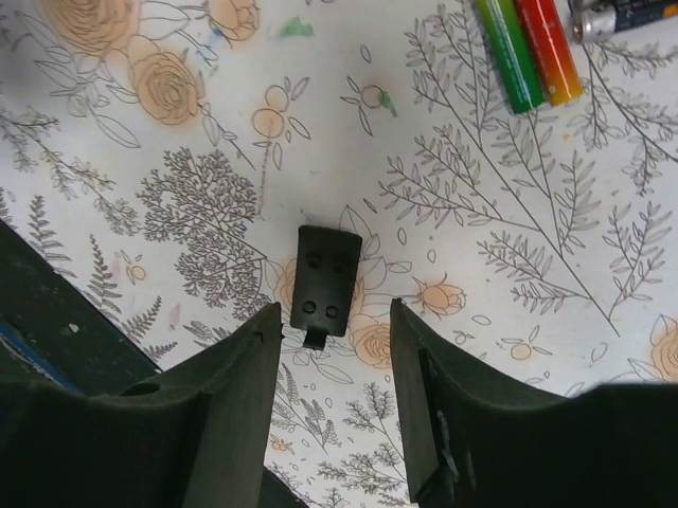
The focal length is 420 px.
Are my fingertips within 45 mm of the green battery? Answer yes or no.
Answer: no
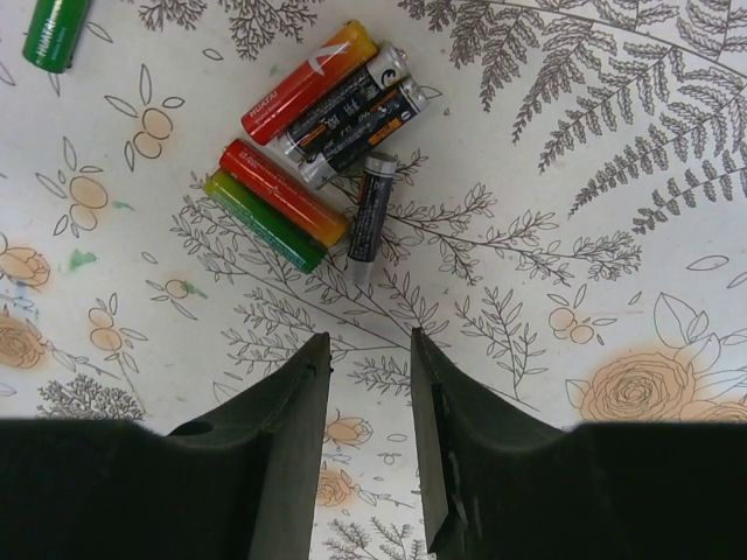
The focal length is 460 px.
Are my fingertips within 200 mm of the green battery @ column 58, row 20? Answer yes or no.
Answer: yes
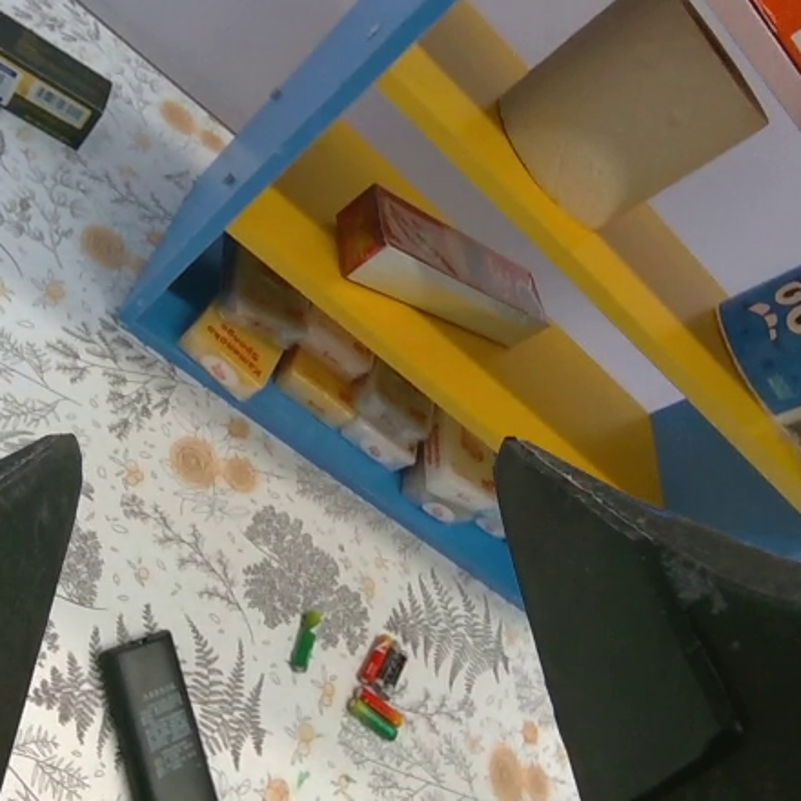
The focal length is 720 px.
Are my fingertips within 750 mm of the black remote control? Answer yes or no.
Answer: yes
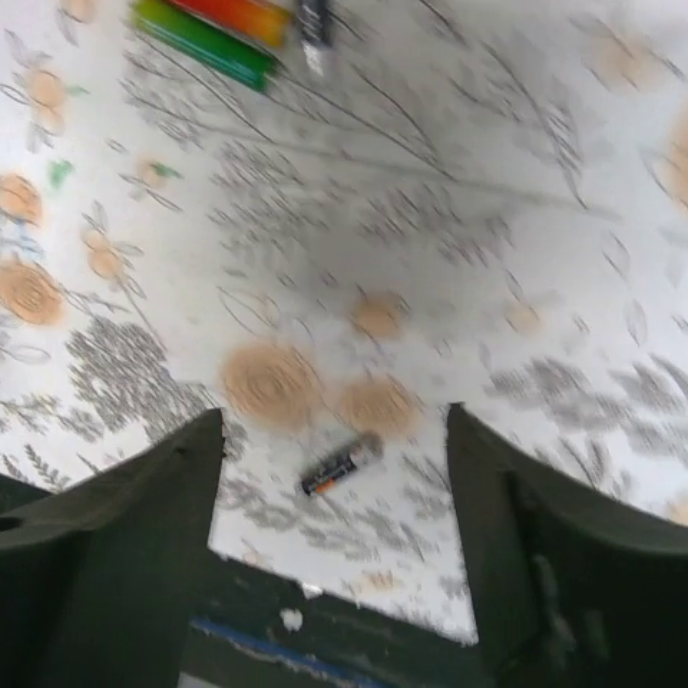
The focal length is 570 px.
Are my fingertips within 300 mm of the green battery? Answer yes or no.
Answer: yes
